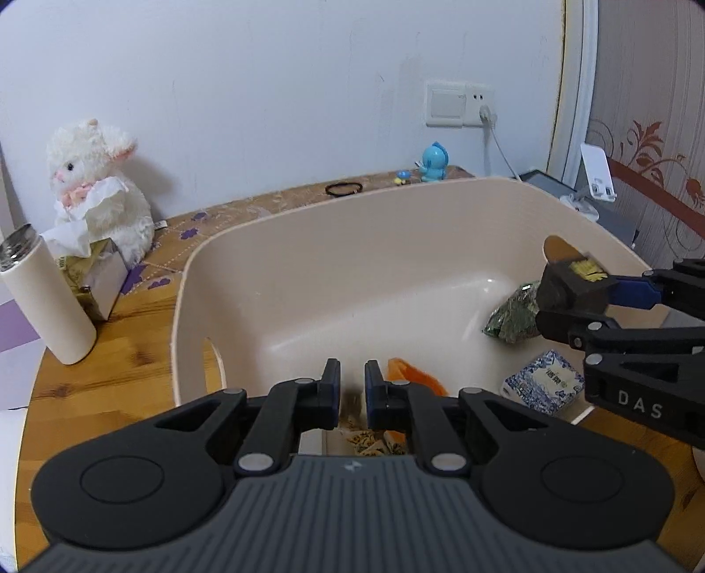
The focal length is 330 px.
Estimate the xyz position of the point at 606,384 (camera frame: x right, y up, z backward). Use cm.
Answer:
(9.1, -3.6, -8.9)

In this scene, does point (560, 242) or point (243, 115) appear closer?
point (560, 242)

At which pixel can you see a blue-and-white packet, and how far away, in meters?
[542, 384], 0.210 meters

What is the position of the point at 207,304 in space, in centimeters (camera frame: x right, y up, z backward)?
(-9.7, -1.2, -20.1)

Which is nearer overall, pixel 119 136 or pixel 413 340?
pixel 413 340

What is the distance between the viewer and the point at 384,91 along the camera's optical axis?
498 mm

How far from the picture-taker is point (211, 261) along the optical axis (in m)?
0.207

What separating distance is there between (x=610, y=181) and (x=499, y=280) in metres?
0.432

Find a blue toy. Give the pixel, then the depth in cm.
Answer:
(434,163), 52.9 cm

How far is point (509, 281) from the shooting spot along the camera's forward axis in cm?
31.6

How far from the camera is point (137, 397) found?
0.240m

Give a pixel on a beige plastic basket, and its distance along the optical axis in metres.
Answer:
[282, 247], 0.238 metres

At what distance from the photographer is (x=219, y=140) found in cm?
45.9

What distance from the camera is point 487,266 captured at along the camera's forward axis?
0.324m

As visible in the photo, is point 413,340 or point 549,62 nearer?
point 413,340

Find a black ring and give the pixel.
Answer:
[344,188]

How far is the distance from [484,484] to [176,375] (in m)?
0.124

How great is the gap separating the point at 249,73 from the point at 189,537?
539 millimetres

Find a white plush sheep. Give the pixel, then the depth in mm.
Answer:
(97, 185), 321 mm

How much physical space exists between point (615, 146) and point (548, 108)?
0.195m

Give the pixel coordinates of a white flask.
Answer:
(44, 300)

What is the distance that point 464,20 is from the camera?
1.433 feet

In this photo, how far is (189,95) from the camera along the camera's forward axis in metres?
0.393
